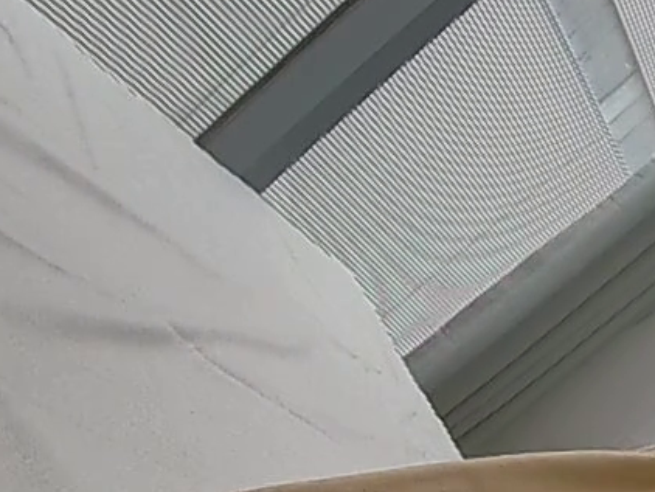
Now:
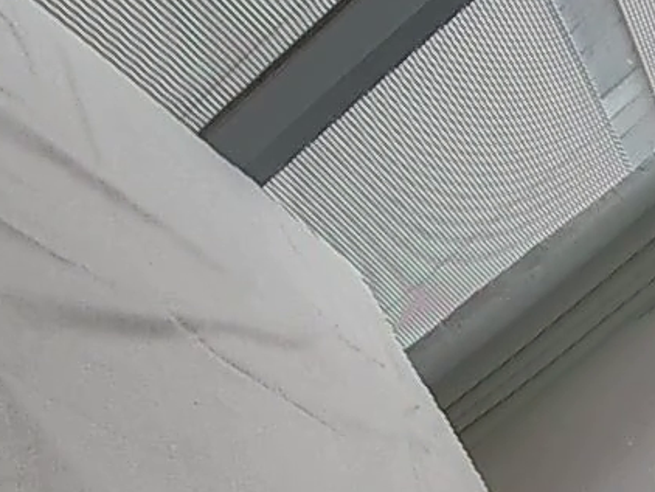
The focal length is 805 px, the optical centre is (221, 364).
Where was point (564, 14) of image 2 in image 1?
[561, 21]
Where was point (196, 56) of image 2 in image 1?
[194, 64]
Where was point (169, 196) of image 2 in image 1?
[166, 204]
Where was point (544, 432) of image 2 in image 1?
[542, 437]
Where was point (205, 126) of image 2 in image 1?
[203, 133]
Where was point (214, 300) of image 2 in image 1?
[211, 308]
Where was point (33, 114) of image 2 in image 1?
[30, 122]
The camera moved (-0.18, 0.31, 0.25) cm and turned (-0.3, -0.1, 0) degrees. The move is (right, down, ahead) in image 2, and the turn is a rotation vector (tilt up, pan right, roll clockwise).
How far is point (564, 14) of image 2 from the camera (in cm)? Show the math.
Match in image 1: (561, 21)
Lens distortion: too large to triangulate
Depth ≈ 140.4 cm
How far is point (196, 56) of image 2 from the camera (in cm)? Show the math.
Match in image 1: (194, 64)
Lens distortion: too large to triangulate
Depth ≈ 133.8 cm
